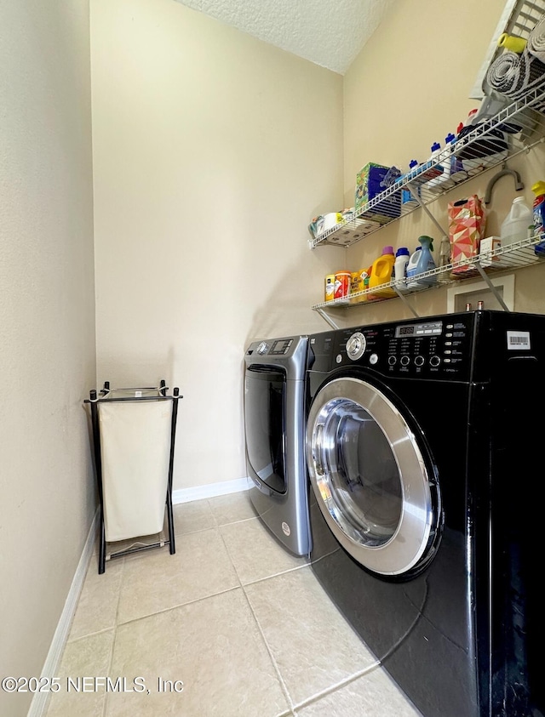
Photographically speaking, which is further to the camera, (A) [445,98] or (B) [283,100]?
(B) [283,100]

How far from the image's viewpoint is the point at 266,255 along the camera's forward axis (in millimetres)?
1861

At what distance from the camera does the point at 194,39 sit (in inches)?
65.4

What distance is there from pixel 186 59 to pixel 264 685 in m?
2.86

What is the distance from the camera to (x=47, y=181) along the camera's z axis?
84 cm

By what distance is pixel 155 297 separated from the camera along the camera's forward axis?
1.59m

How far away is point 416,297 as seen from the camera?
1.54 meters

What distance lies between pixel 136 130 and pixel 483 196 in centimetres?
181

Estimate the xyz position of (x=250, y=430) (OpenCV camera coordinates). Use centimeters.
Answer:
(-12, 40, 154)

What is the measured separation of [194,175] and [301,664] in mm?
2251

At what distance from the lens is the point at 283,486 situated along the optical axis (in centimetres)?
119

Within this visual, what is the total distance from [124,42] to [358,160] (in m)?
1.51

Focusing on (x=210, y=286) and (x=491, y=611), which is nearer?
(x=491, y=611)

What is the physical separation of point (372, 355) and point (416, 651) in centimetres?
73

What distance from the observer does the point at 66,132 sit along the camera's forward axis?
1036mm

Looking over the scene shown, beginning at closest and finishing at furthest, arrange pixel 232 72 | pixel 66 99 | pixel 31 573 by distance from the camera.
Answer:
pixel 31 573, pixel 66 99, pixel 232 72

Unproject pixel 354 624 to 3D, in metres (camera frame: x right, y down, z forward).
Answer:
(0.26, 0.85, 0.89)

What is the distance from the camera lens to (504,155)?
1.11 meters

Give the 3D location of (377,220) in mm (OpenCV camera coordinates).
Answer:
(638, -837, 1680)

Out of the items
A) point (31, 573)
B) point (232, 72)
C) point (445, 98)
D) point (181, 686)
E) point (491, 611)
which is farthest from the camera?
point (232, 72)

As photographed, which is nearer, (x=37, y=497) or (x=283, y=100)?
(x=37, y=497)

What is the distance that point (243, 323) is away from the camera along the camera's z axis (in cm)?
181

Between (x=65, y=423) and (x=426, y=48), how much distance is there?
2.41m
